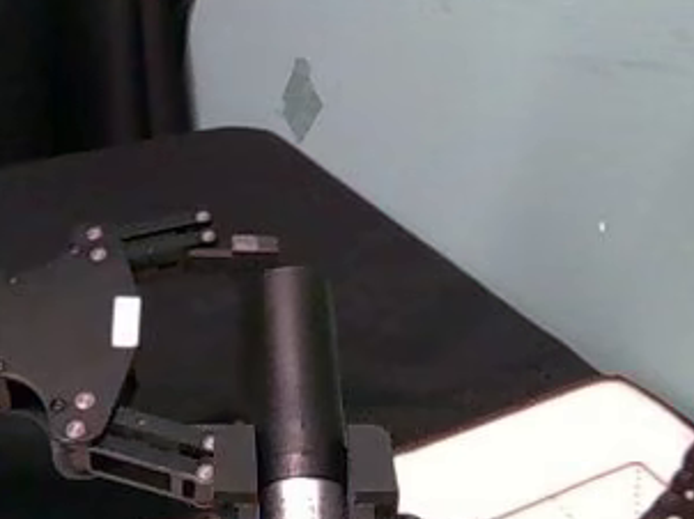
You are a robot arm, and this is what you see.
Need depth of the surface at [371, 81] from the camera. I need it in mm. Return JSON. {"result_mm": 661}
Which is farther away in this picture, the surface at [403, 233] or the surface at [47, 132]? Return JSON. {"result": "surface at [47, 132]"}
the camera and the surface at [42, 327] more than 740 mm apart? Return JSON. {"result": false}
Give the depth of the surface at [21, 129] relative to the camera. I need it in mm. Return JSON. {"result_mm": 914}
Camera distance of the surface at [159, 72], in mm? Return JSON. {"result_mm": 912}
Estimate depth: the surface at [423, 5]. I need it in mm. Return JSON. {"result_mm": 585}
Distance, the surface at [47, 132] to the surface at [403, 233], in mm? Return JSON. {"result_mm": 471}
